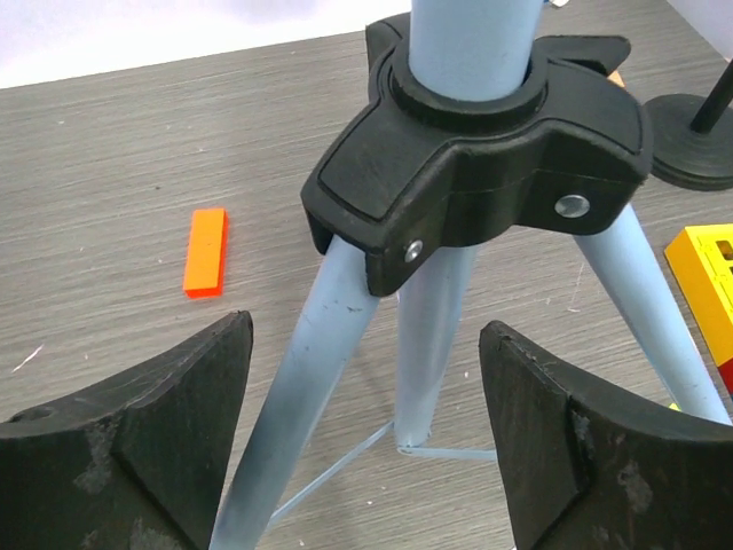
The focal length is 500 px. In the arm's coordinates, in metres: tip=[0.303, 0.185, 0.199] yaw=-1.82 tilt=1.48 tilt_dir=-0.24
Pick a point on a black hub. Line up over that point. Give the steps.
Black hub: pixel (480, 149)
Spot straight below the gripper: (387, 473)
Error right in the image ≈ 0.025 m
Error up in the image ≈ -0.009 m, ignoring height (the point only appears above the landing spot because of the viewpoint)
Image right, in the arm's axes = (cos(yaw), sin(yaw)) = (cos(-1.82), sin(-1.82)) = (-0.247, -0.969)
Image up, in the arm's axes = (-sin(yaw), cos(yaw)) = (0.969, -0.247)
Move = error right · image right + error up · image up = 0.025 · (-0.247, -0.969) + (-0.009) · (0.969, -0.247) = (-0.015, -0.022) m
Goal = tip + move = (0.303, 0.185) + (-0.015, -0.022) = (0.288, 0.163) m
Distance to move = √((-0.015)² + (-0.022)²) = 0.027 m
Lined up before the move (within 0.02 m)? 0.027 ≥ 0.02, so no
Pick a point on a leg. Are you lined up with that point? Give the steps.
Leg: pixel (302, 390)
Spot straight below the gripper: (387, 473)
Error right in the image ≈ -0.010 m
Error up in the image ≈ -0.031 m, ignoring height (the point only appears above the landing spot because of the viewpoint)
Image right, in the arm's axes = (cos(yaw), sin(yaw)) = (cos(-1.82), sin(-1.82)) = (-0.247, -0.969)
Image up, in the arm's axes = (-sin(yaw), cos(yaw)) = (0.969, -0.247)
Move = error right · image right + error up · image up = -0.010 · (-0.247, -0.969) + (-0.031) · (0.969, -0.247) = (-0.028, 0.017) m
Goal = tip + move = (0.303, 0.185) + (-0.028, 0.017) = (0.275, 0.202) m
Distance to move = √((-0.028)² + 0.017²) = 0.033 m
Lined up (within 0.02 m)? 0.033 ≥ 0.02, so no
